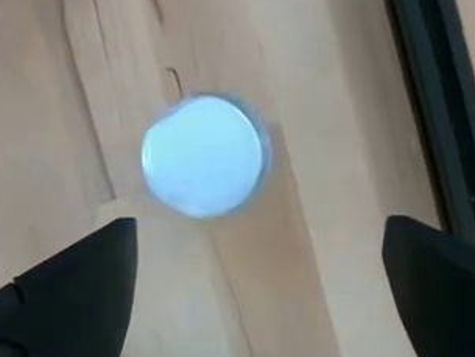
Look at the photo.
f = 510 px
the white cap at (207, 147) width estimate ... 2.8 centimetres.
